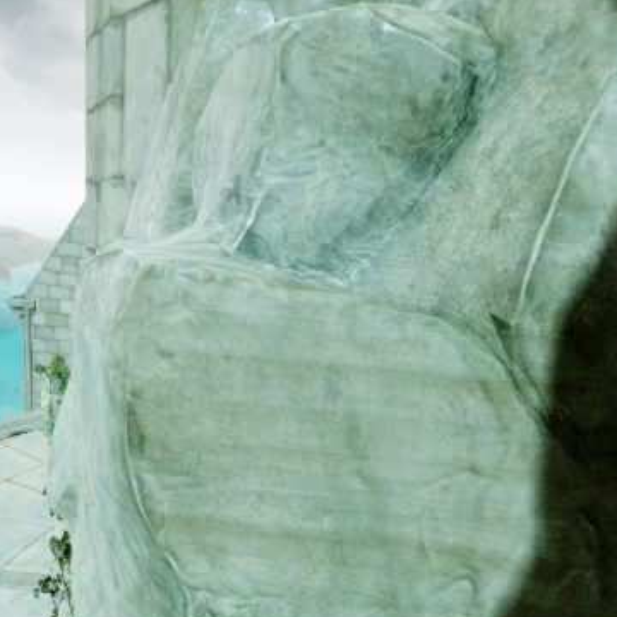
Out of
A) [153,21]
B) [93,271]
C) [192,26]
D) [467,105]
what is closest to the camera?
[467,105]

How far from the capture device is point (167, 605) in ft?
3.88

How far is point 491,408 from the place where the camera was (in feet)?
3.64

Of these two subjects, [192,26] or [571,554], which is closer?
[571,554]

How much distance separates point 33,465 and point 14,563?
7.97ft

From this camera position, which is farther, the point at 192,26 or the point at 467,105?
the point at 192,26

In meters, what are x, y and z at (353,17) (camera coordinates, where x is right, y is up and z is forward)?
(0.10, 0.63, 1.25)

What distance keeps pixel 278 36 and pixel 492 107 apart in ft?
1.74

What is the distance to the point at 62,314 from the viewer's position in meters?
11.4

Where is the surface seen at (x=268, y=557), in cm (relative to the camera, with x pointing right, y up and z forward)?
(-9, -52, 111)

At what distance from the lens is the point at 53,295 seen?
1132 cm

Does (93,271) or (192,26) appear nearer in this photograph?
(93,271)

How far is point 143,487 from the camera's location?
112 centimetres

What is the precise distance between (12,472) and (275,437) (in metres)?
8.05

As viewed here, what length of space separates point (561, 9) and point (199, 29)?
1346 millimetres

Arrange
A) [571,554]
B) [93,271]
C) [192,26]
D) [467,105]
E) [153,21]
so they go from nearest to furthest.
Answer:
1. [571,554]
2. [467,105]
3. [93,271]
4. [192,26]
5. [153,21]

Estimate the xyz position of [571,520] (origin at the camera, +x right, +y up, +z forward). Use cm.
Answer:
(53, -43, 110)

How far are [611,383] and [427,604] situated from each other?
23.4 inches

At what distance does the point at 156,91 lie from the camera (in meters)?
2.44

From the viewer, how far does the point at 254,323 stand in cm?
111

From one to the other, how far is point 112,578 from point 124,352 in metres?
0.69

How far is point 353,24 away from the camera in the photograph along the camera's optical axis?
1251 mm

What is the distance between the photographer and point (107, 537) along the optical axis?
1375mm
